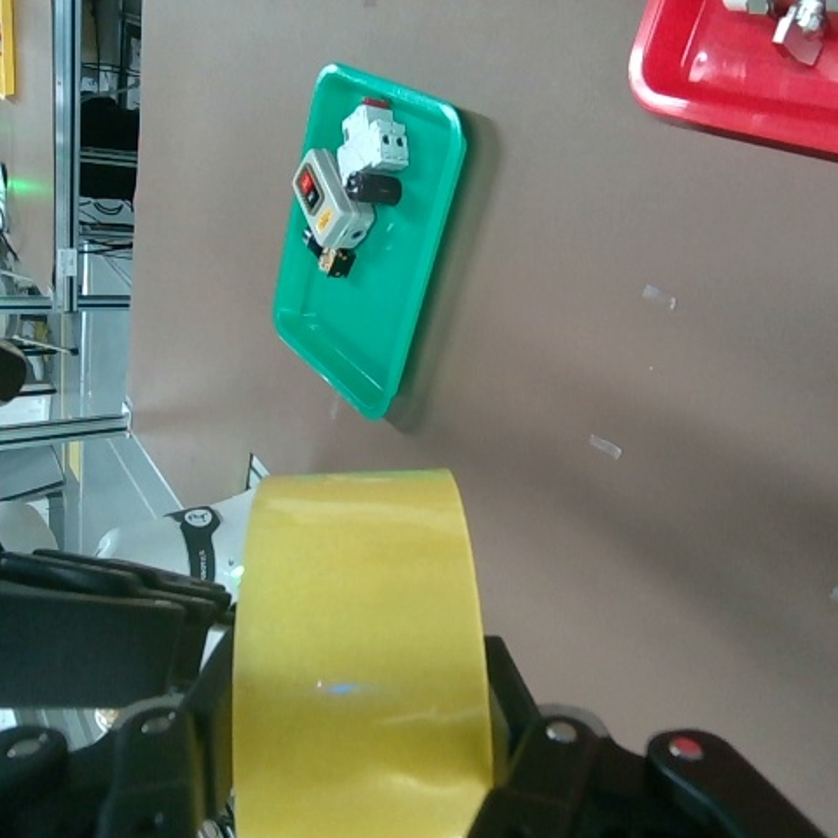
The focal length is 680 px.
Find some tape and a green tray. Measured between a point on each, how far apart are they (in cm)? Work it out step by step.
Tape: at (360, 653), depth ≈ 13.5 cm
Green tray: at (351, 323), depth ≈ 79.8 cm
Gap across the image ≈ 17.5 cm
Depth gap = 79.8 − 13.5 = 66.3 cm
Total distance = √(gap across the image² + depth gap²) = √(17.5² + 66.3²) = 68.6 cm
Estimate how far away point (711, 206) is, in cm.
46.5
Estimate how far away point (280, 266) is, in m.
0.93
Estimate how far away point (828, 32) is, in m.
0.39
